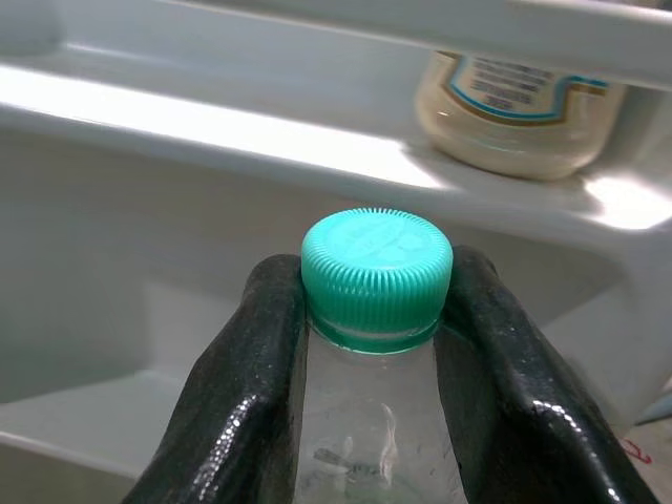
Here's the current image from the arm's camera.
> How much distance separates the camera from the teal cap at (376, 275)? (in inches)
2.9 in
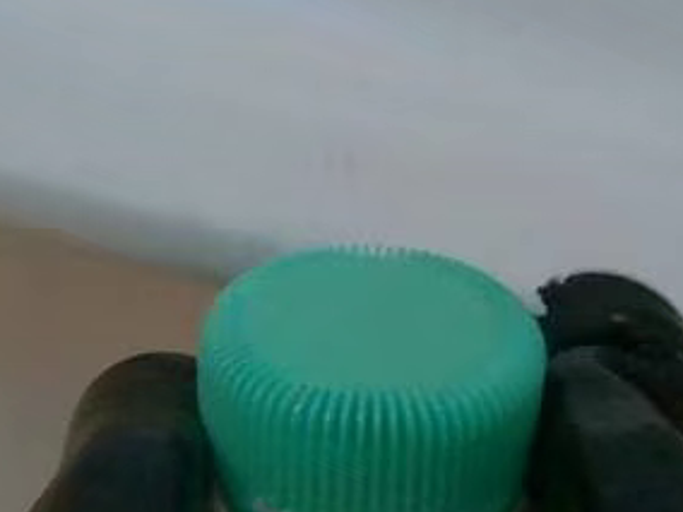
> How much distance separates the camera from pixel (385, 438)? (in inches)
2.9 in
